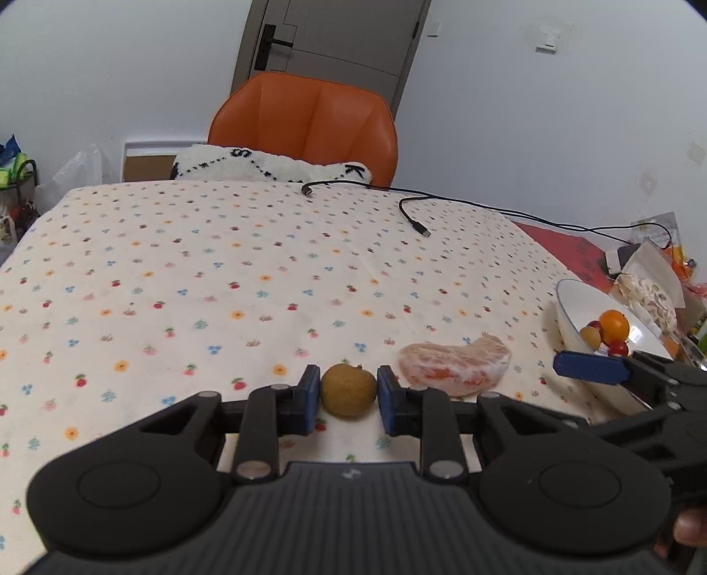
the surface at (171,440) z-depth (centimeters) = 6.3
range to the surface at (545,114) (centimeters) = 85.8
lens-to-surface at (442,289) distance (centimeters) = 28.9
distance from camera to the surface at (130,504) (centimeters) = 4.1
